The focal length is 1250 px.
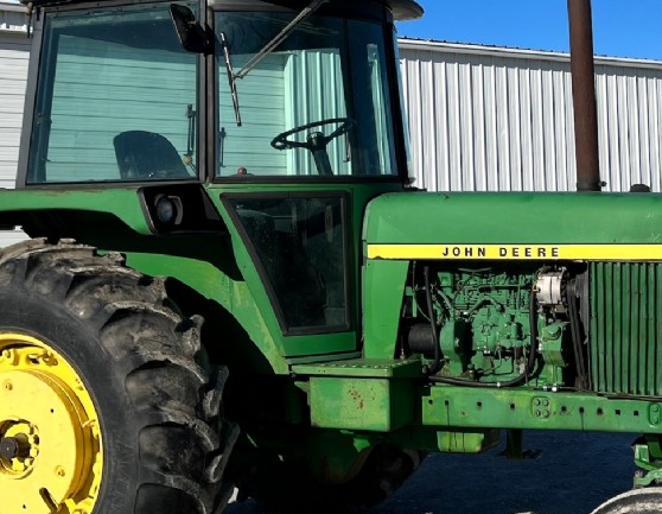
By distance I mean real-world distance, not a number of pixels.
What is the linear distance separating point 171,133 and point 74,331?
848 millimetres

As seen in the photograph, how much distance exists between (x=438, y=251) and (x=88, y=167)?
141 cm

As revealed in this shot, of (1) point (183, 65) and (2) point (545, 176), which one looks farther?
(2) point (545, 176)

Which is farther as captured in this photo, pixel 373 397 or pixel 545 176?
pixel 545 176

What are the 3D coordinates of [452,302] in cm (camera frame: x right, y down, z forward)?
(45, 17, 461)

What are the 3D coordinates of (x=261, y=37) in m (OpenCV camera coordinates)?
(-0.25, -0.81, 4.67)

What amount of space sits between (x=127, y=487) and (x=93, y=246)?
1.13 meters

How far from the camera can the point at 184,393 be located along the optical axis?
424cm

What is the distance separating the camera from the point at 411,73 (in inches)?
772

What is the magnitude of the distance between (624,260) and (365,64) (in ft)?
4.33

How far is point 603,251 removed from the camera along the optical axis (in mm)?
4298

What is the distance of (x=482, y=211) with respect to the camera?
4515mm

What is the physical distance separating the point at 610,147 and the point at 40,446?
1873 centimetres

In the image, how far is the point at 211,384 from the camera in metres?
4.27

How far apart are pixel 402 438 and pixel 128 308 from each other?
1.16 metres

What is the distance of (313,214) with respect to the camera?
4.69 metres

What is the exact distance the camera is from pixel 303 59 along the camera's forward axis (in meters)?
4.77

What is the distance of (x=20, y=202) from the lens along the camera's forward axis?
4.78 meters

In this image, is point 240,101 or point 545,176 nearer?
point 240,101

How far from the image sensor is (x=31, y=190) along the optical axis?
489cm

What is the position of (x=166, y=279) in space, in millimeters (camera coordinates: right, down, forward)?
(-618, 85, 4810)
